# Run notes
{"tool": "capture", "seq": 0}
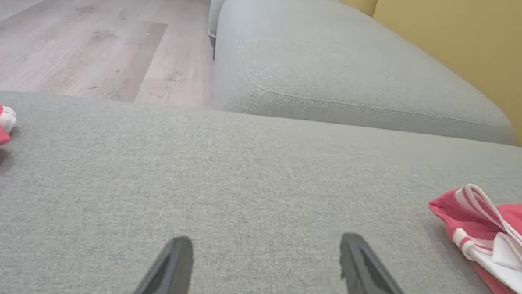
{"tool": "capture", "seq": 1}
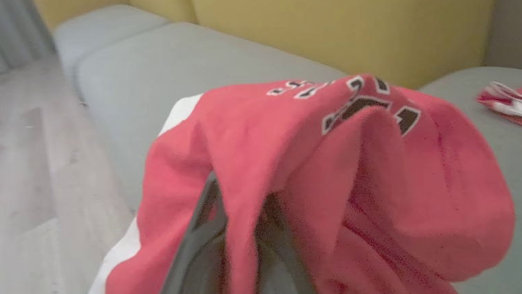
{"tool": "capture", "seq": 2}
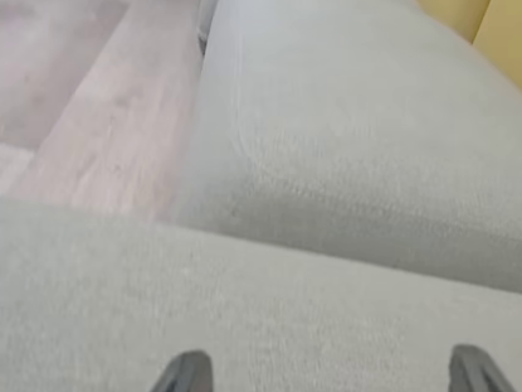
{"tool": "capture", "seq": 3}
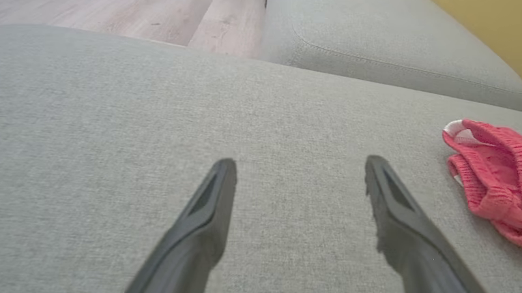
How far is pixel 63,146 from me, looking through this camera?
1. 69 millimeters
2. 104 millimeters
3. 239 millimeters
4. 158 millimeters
3.
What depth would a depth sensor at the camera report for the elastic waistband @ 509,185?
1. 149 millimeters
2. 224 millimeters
2.
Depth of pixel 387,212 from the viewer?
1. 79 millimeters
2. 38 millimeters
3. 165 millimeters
1.
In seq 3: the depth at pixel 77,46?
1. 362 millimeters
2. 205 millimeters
1.
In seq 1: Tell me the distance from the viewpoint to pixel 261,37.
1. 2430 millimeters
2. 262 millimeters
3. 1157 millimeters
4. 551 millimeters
3.
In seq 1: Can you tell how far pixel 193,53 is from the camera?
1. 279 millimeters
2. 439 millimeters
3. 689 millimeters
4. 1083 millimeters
4.
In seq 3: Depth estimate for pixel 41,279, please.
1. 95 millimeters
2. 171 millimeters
2.
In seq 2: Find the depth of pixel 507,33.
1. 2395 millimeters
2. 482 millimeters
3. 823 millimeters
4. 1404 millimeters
4.
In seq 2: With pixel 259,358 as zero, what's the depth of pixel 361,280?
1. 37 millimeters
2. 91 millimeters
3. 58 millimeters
2.
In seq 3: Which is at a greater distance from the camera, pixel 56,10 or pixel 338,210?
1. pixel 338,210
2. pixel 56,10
2.
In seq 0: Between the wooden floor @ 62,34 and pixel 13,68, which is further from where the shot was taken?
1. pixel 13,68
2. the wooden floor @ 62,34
2.
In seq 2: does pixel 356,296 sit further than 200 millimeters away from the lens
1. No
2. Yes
2.
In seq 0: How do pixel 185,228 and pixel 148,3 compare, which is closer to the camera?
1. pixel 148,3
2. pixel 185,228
2.
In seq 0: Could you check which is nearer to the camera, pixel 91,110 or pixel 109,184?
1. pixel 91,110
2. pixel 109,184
2.
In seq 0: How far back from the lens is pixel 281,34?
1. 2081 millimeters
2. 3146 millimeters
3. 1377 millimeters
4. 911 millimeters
4.
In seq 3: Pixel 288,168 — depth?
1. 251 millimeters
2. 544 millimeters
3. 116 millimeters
1.
